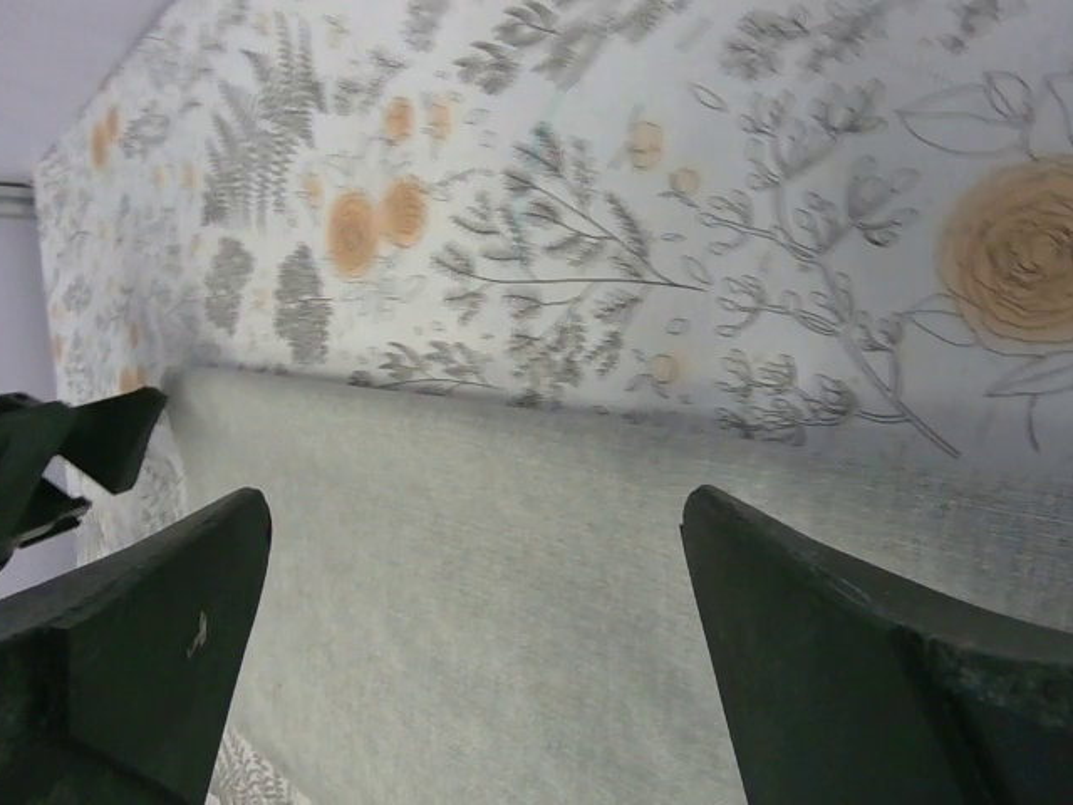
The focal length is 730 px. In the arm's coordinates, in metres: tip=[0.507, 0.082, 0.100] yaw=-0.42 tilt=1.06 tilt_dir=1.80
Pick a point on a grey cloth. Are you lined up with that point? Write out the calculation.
Grey cloth: at (480, 669)
Going straight down, the gripper lands at: (706, 450)
Error right in the picture ≈ -0.101 m
Error up in the picture ≈ -0.103 m
Picture right, in the arm's axes = (cos(yaw), sin(yaw)) = (cos(-0.42), sin(-0.42)) = (0.913, -0.408)
Picture up, in the arm's axes = (-sin(yaw), cos(yaw)) = (0.408, 0.913)
Move = error right × picture right + error up × picture up = -0.101 × (0.913, -0.408) + (-0.103) × (0.408, 0.913) = (-0.134, -0.053) m
Target = tip + move = (0.507, 0.082) + (-0.134, -0.053) = (0.373, 0.029) m
Distance to move = √((-0.134)² + (-0.053)²) = 0.144 m
Lined up (within 0.02 m)? 0.144 ≥ 0.02, so no
